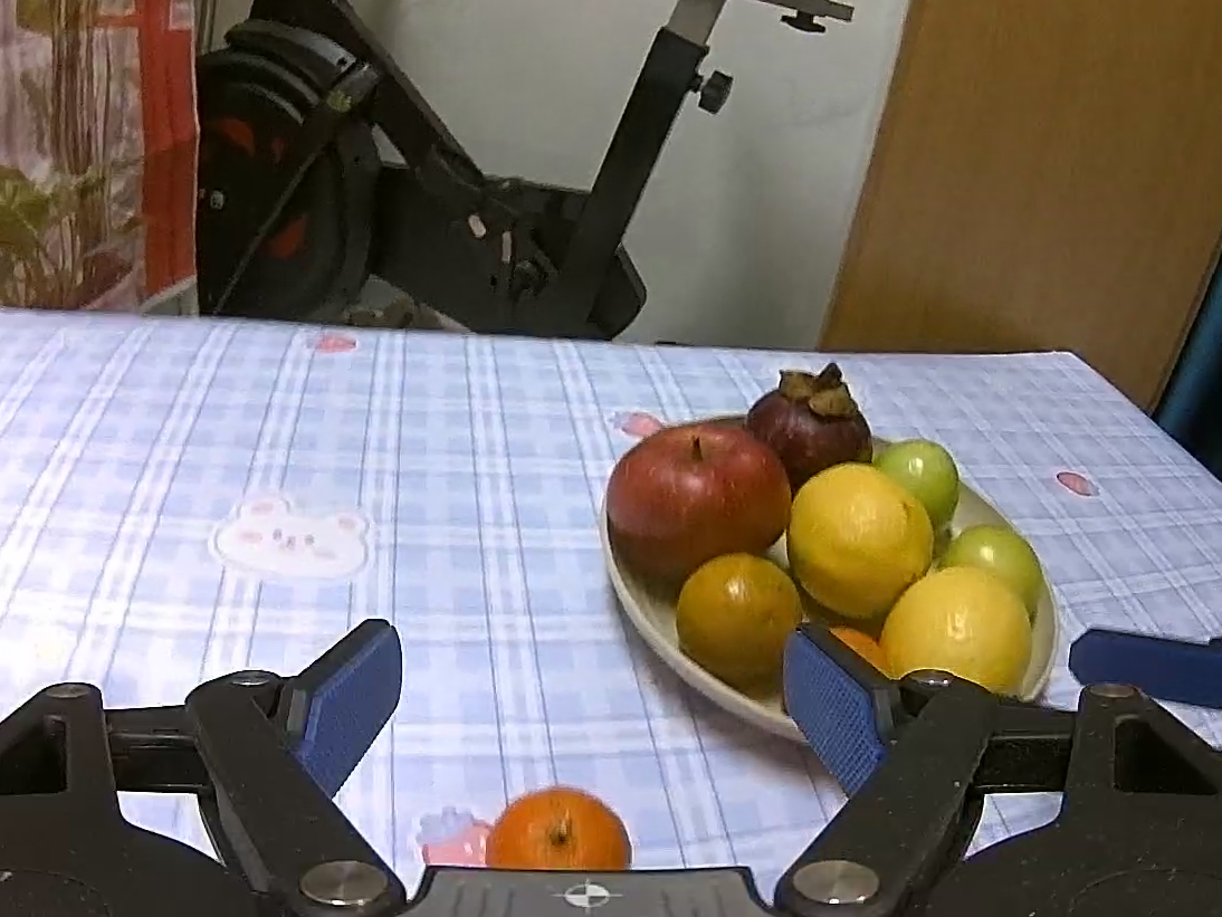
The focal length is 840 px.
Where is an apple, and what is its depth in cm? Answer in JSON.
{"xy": [700, 493], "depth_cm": 29.4}
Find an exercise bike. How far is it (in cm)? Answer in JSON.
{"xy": [303, 216], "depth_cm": 115.4}
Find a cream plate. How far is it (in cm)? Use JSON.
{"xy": [650, 609], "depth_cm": 30.0}
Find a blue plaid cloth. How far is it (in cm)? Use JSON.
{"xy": [5, 508], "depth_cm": 29.9}
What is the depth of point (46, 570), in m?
0.277
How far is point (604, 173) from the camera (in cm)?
101.1
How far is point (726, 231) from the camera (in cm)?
129.4
